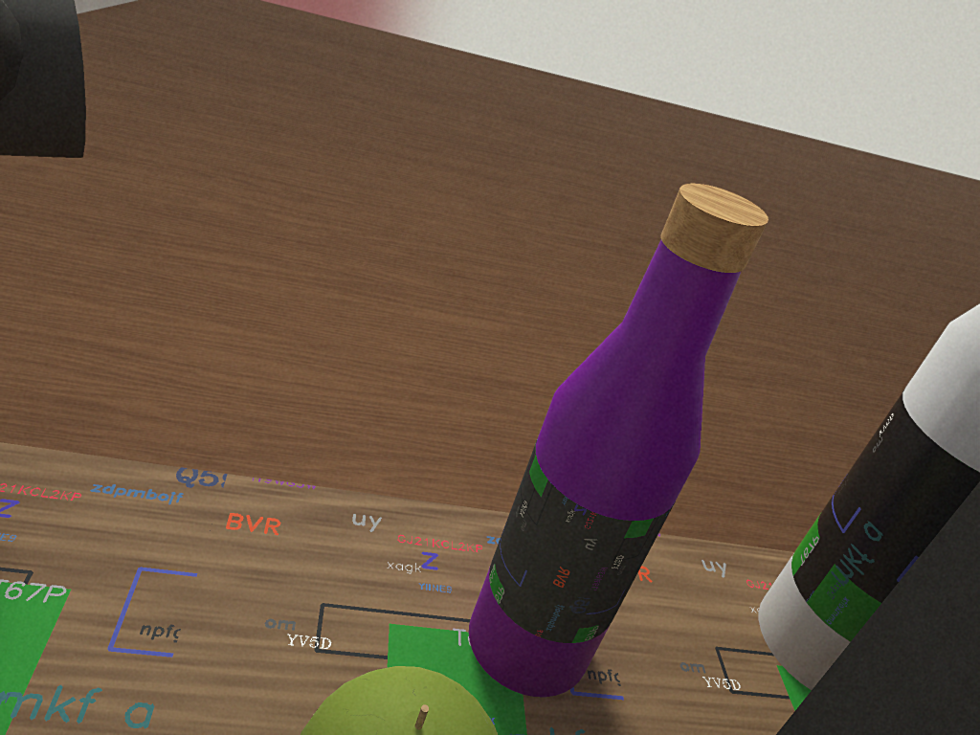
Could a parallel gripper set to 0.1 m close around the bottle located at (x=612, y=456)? yep
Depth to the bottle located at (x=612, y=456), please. It's 0.286 m away.
